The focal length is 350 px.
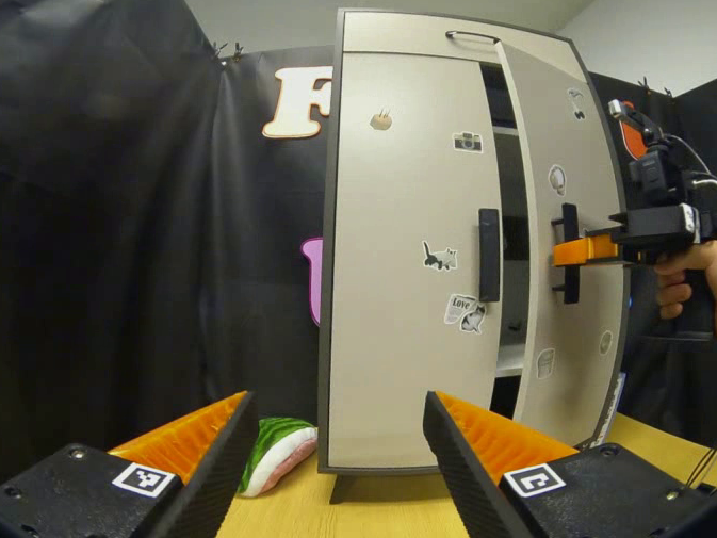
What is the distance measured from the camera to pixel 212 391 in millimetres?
898

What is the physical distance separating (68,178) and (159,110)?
1.093 ft

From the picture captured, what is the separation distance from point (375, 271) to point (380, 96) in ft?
1.03

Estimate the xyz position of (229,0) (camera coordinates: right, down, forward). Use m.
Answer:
(-0.649, -1.558, 1.129)

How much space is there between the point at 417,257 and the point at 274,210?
1.822 feet

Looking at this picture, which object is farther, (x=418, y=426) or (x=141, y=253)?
(x=141, y=253)

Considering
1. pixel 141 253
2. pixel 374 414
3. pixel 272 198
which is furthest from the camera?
pixel 272 198

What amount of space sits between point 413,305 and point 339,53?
493mm

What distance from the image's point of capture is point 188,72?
667 millimetres

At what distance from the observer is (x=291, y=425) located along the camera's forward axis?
24.99 inches

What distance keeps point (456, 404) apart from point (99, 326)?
61.2cm

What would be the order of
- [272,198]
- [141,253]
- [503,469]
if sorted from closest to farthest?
1. [503,469]
2. [141,253]
3. [272,198]

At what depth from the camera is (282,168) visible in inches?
35.23

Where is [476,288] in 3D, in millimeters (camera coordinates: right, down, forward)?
(170, 33, 469)

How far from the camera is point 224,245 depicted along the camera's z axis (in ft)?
2.93

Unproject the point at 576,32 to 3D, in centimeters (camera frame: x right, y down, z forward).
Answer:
(147.0, -168.9, 133.7)

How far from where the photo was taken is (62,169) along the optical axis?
345 mm

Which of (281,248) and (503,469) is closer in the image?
(503,469)

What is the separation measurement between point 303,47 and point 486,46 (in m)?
0.71

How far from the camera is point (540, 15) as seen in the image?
50.79 inches

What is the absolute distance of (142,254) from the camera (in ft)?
2.02

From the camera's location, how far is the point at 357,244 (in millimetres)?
467
